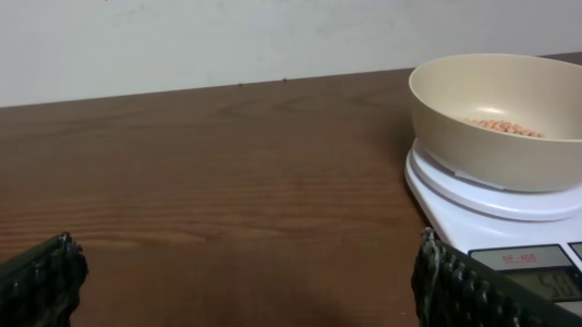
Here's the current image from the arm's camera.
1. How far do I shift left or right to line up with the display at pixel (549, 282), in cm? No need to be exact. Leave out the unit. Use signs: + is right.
20
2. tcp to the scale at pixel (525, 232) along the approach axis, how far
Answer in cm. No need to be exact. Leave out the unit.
13
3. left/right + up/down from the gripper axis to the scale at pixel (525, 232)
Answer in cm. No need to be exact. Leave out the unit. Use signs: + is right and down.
[21, 11]
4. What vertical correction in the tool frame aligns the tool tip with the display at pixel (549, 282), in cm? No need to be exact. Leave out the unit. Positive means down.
12
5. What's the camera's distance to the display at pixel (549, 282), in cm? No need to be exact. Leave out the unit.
23
